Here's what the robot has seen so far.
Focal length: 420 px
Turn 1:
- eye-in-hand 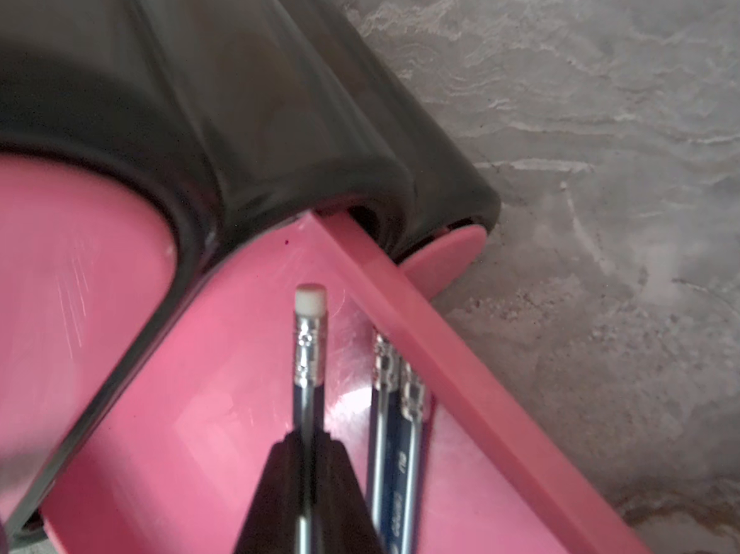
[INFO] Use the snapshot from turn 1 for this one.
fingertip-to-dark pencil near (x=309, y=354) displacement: 0.0 in left, then 1.0 in up, then 0.2 in forward
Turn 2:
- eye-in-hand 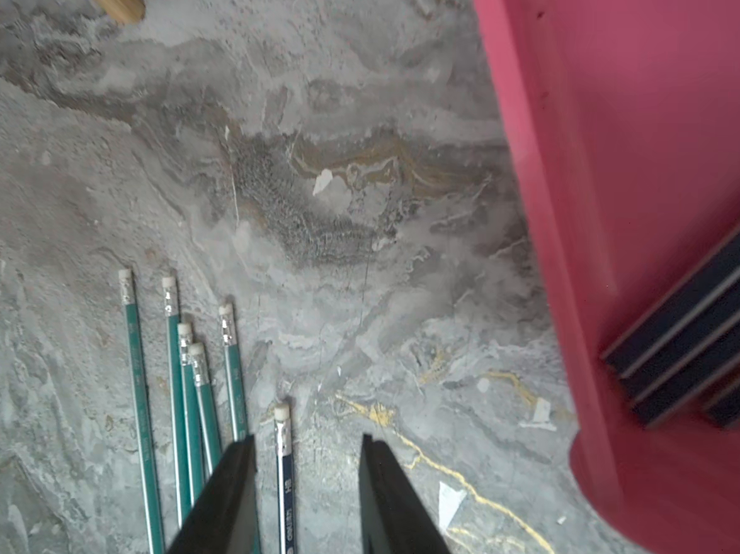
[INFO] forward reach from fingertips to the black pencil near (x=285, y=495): 2.4 in
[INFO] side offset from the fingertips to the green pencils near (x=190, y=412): 2.5 in left
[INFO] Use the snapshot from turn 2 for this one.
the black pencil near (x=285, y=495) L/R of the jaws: left
